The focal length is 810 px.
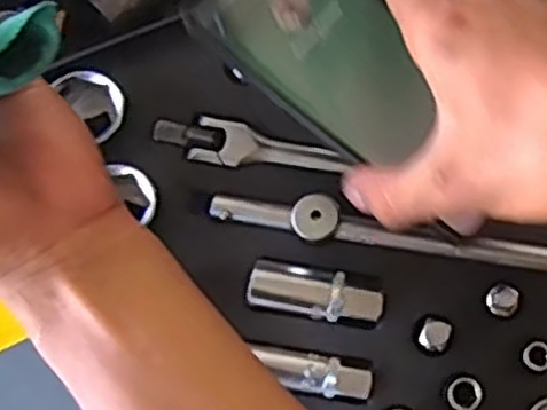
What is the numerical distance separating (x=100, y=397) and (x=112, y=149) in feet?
0.46

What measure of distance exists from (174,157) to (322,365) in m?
0.13

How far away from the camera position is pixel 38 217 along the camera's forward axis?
13.25 inches

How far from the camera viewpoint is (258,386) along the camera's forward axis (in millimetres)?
325

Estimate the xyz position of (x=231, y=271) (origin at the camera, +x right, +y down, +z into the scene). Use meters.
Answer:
(-0.019, 0.032, 0.404)

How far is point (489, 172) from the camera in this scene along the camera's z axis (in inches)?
11.46

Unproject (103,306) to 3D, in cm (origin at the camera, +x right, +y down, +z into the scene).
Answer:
(-6.3, 3.8, 33.1)

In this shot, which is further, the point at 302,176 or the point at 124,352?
the point at 302,176

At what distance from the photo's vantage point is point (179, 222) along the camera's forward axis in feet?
1.35

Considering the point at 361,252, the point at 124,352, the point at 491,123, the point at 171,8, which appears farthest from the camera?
the point at 171,8

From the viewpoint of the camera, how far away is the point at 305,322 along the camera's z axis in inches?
15.57

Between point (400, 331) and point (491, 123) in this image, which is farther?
point (400, 331)

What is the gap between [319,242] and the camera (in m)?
0.40

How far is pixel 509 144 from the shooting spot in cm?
28.3

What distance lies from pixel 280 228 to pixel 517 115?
15.7 centimetres

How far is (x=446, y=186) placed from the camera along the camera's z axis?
30.4 centimetres

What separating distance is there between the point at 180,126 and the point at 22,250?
0.379 feet

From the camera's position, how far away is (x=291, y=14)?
1.198 feet

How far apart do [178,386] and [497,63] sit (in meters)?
0.17

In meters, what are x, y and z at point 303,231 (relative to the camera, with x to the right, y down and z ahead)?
(0.015, 0.013, 0.395)

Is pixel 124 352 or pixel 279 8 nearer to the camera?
pixel 124 352

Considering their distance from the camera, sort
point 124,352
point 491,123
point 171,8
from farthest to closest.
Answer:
point 171,8 → point 124,352 → point 491,123

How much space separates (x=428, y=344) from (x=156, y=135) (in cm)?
17.0
